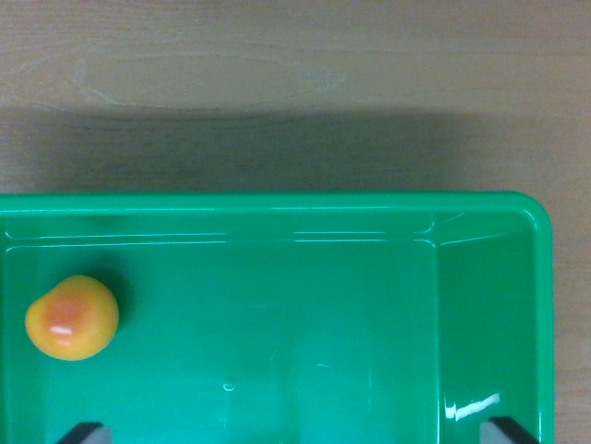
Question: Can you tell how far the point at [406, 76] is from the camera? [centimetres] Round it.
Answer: 46 centimetres

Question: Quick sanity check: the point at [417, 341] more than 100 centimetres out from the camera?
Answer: No

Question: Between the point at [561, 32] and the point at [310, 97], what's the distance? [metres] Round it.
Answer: 0.21 metres

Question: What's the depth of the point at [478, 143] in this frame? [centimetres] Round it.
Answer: 47 centimetres

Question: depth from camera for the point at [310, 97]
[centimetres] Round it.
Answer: 46 centimetres

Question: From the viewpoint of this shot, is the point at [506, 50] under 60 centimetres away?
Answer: Yes

